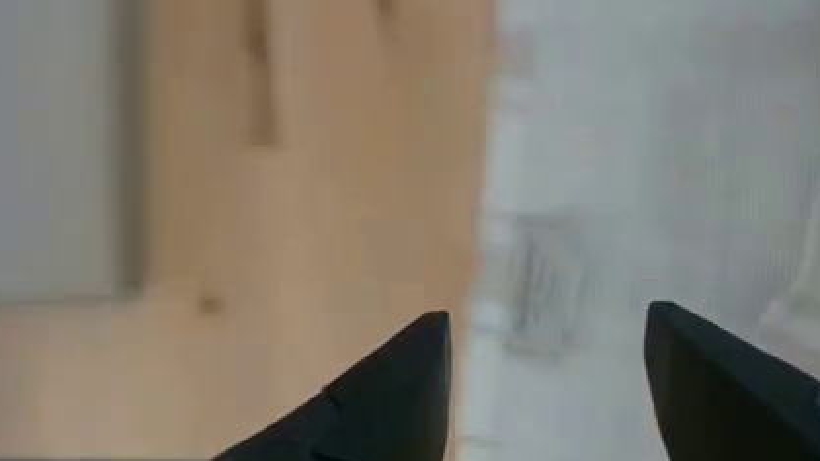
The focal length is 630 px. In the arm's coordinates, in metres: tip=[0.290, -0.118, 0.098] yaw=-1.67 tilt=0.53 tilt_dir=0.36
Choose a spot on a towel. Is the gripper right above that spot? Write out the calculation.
Towel: at (740, 168)
Where the gripper would land: (600, 327)
Error right in the image ≈ 0.044 m
Error up in the image ≈ 0.049 m
Image right, in the arm's axes = (cos(yaw), sin(yaw)) = (cos(-1.67), sin(-1.67)) = (-0.099, -0.995)
Image up, in the arm's axes = (-sin(yaw), cos(yaw)) = (0.995, -0.099)
Move = error right * image right + error up * image up = 0.044 * (-0.099, -0.995) + 0.049 * (0.995, -0.099) = (0.044, -0.049) m
New position = tip + move = (0.290, -0.118) + (0.044, -0.049) = (0.334, -0.167) m
Distance to move = sqrt(0.044^2 + (-0.049)^2) = 0.066 m
Lined up (within 0.02 m)? 0.066 >= 0.02, so no
